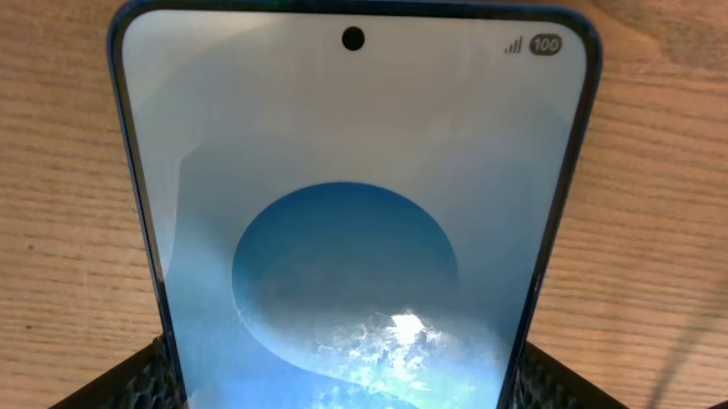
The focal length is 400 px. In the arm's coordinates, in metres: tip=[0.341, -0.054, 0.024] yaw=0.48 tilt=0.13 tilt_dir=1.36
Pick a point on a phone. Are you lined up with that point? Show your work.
Phone: pixel (354, 131)
Going straight down, the gripper lands at: (340, 366)
Offset right in the image ≈ 0.001 m
Offset up in the image ≈ 0.056 m
Image right, in the arm's axes = (cos(yaw), sin(yaw)) = (cos(0.48), sin(0.48)) = (0.887, 0.462)
Image up, in the arm's axes = (-sin(yaw), cos(yaw)) = (-0.462, 0.887)
Move = offset right × image right + offset up × image up = 0.001 × (0.887, 0.462) + 0.056 × (-0.462, 0.887) = (-0.025, 0.050) m
New position = tip + move = (0.341, -0.054) + (-0.025, 0.050) = (0.316, -0.004) m
Length of the move = √((-0.025)² + 0.050²) = 0.056 m
Lined up (within 0.02 m)? 0.056 ≥ 0.02, so no
